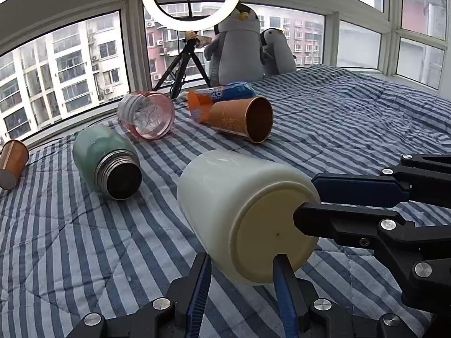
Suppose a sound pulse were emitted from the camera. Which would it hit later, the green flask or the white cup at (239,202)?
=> the green flask
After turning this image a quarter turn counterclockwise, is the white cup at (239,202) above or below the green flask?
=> above
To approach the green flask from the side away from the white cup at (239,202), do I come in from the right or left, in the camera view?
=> left
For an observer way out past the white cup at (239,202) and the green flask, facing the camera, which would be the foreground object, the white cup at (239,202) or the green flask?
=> the green flask
